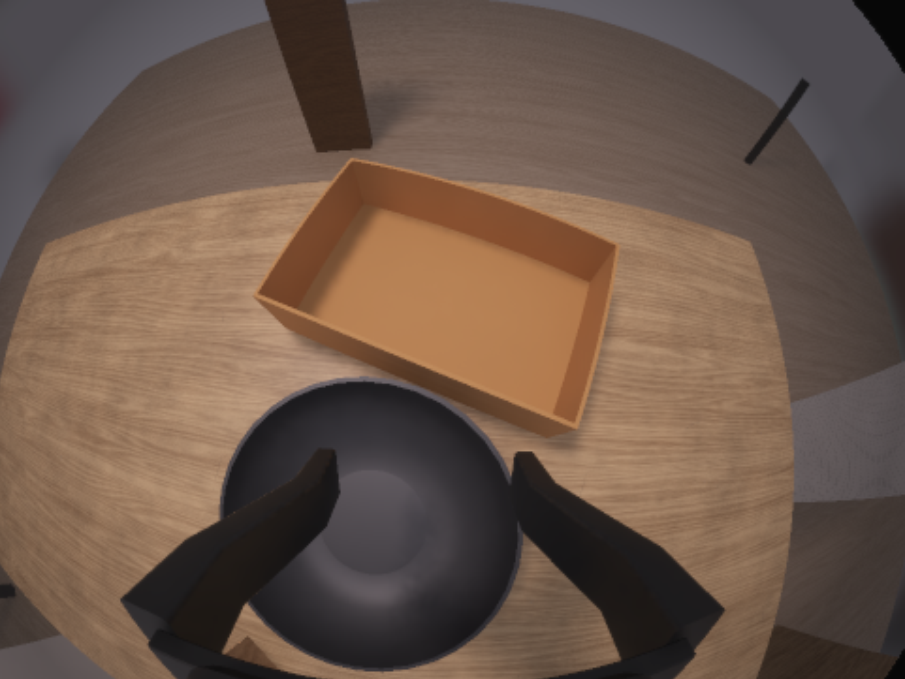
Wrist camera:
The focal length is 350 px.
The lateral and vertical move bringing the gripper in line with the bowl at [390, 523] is 0.024 metres to the left and 0.082 metres down.
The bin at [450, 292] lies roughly 0.168 metres from the fingertips.
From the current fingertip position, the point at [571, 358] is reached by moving 0.108 metres to the right, 0.021 metres up and 0.121 metres forward.
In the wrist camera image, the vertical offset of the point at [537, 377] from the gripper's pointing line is 0.008 metres up.
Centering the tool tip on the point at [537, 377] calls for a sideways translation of 0.081 metres to the right.
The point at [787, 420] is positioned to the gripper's right.
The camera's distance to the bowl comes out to 0.218 metres.
